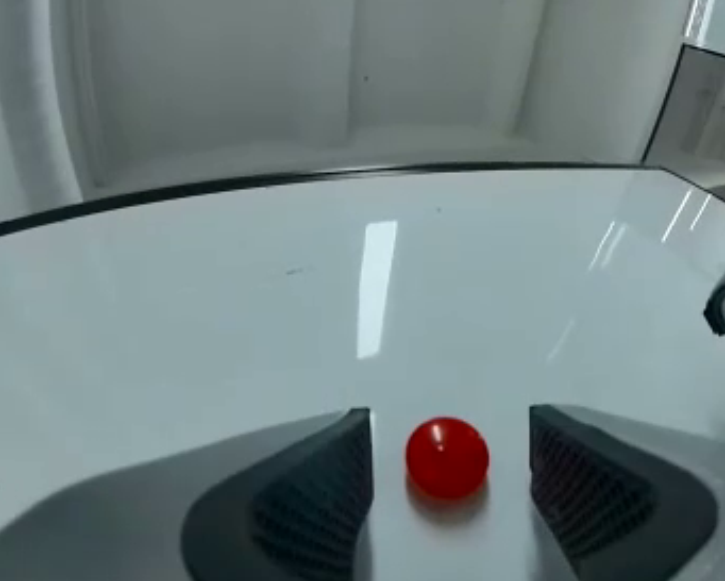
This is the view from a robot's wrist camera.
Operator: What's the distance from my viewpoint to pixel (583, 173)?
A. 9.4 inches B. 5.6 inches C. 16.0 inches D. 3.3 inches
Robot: C. 16.0 inches
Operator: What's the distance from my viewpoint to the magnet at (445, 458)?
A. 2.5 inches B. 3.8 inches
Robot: B. 3.8 inches
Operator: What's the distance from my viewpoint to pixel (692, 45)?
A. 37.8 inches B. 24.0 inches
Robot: A. 37.8 inches
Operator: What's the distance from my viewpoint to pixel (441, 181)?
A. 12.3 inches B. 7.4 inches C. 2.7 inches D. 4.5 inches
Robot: A. 12.3 inches
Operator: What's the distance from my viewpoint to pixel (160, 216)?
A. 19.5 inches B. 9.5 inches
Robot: B. 9.5 inches
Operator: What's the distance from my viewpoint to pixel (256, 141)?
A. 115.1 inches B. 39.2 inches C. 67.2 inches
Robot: C. 67.2 inches
